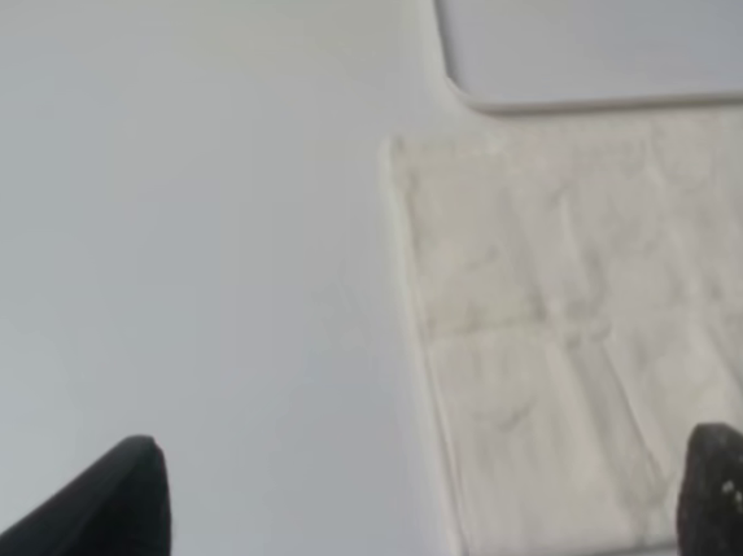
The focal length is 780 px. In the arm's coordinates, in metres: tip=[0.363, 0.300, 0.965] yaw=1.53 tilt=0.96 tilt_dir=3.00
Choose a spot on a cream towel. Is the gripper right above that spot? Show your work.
Cream towel: pixel (581, 344)
Going straight down, the gripper lands: below the image
Gap right in the image: about 0.130 m
Gap up in the image: about 0.141 m
Image right, in the arm's axes = (cos(yaw), sin(yaw)) = (cos(1.53), sin(1.53)) = (0.041, 0.999)
Image up, in the arm's axes = (-sin(yaw), cos(yaw)) = (-0.999, 0.041)
Move = gap right * image right + gap up * image up = 0.130 * (0.041, 0.999) + 0.141 * (-0.999, 0.041) = (-0.136, 0.136) m
New position = tip + move = (0.363, 0.300) + (-0.136, 0.136) = (0.227, 0.436) m
Distance to move = sqrt((-0.136)^2 + 0.136^2) = 0.192 m
Lined up (within 0.02 m)? 0.192 >= 0.02, so no
